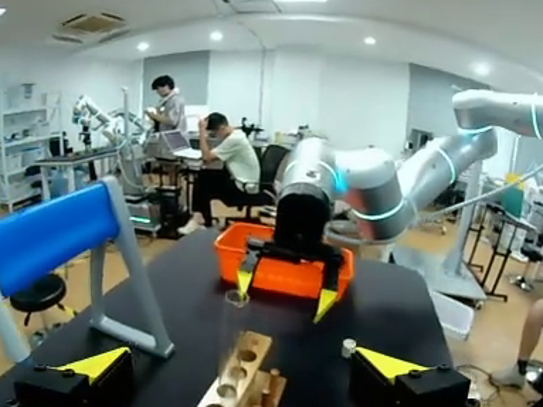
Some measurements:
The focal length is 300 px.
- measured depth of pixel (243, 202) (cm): 264
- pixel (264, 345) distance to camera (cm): 34
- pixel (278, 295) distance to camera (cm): 61
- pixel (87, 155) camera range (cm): 276
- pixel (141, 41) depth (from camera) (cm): 428
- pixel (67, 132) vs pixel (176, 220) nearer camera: pixel (176, 220)
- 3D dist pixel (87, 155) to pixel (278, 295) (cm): 300
